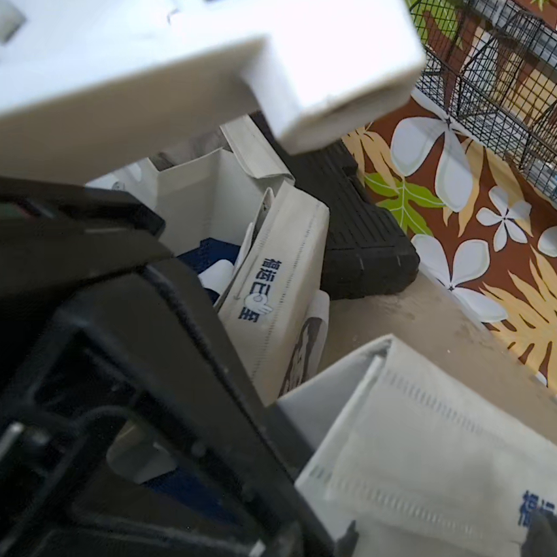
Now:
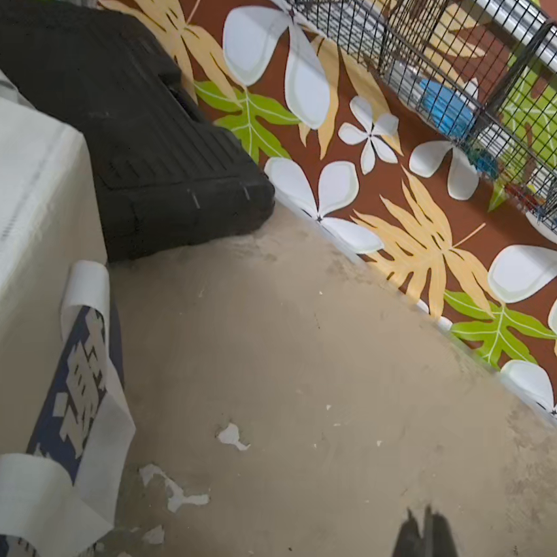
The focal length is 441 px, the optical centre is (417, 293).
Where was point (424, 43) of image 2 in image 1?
out of view
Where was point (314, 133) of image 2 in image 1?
[455, 215]
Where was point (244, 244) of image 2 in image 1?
[390, 302]
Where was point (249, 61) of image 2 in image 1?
[409, 158]
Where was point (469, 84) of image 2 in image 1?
out of view
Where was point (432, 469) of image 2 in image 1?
hidden
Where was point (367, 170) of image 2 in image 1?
[498, 248]
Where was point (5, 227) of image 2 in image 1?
[294, 261]
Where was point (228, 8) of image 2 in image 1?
[399, 119]
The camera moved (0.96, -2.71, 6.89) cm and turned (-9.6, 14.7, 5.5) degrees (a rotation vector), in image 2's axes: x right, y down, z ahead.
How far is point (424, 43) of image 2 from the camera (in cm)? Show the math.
In image 1: out of view, so can't triangulate
Depth by eye: about 54.7 cm
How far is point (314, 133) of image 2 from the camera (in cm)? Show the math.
In image 1: (455, 215)
Lens distortion: small, but non-square pixels can throw off triangulation
Depth by eye: about 66.6 cm
